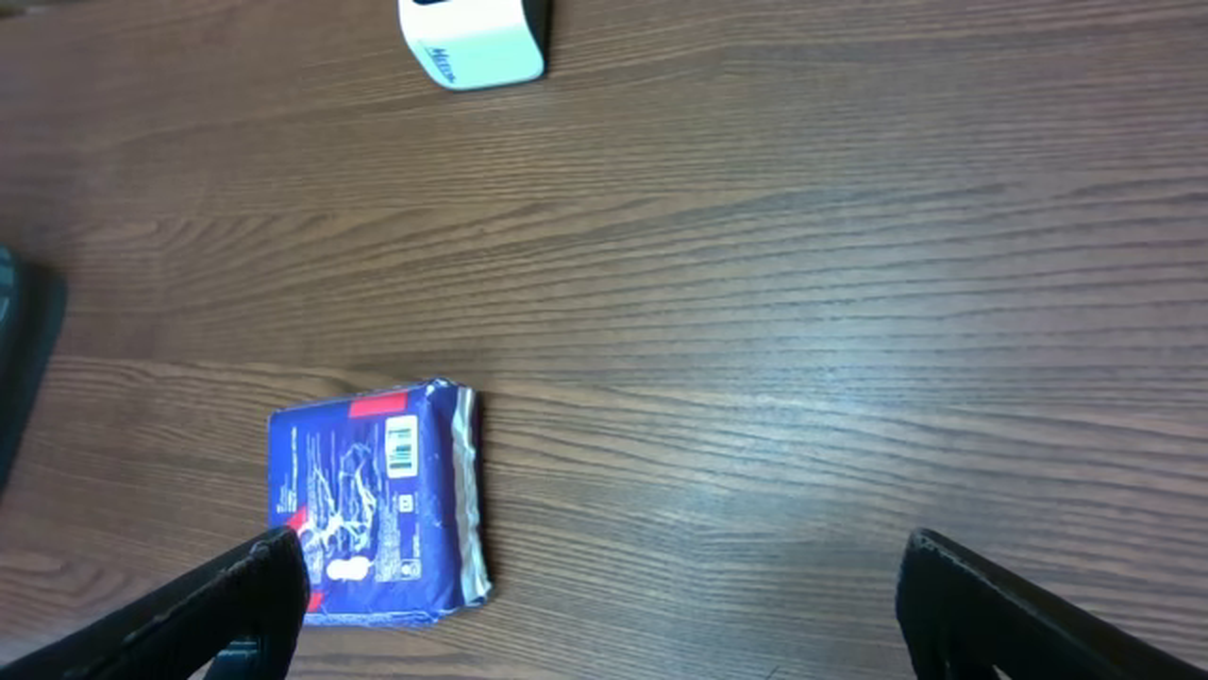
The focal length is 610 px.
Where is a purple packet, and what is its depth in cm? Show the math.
Location: (370, 452)
Opposite edges: (367, 395), (386, 626)
Size in the image = sqrt((386 - 367)^2 + (626 - 395)^2) = 232 px
Physical size ≈ 12.6 cm
Distance from the camera = focal length * physical size / size in the image = 610 * 12.6 / 232 = 33.1 cm
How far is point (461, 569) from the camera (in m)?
0.332
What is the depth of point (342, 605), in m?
0.329
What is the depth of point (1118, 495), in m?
0.279
